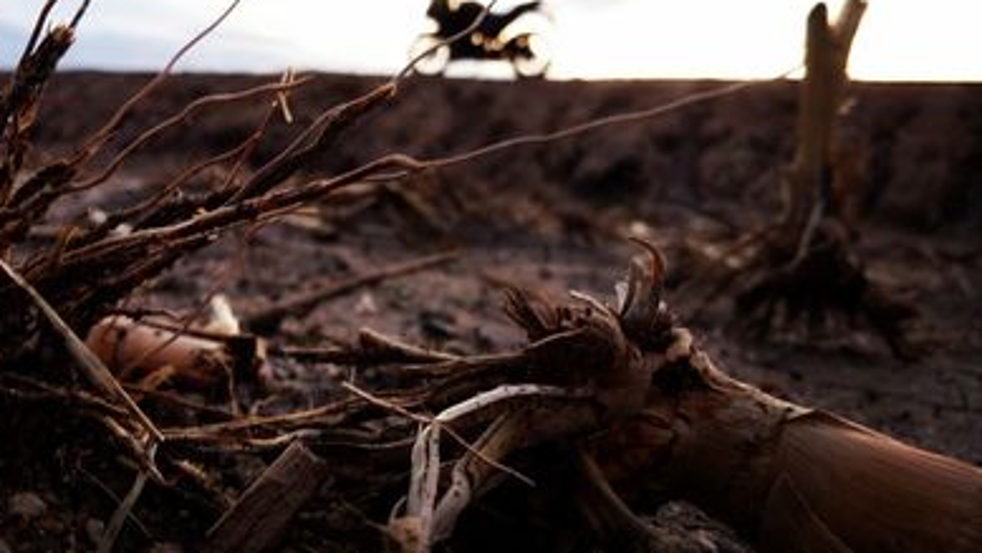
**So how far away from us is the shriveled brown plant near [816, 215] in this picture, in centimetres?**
77.9 centimetres.

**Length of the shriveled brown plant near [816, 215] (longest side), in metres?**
0.195 metres.

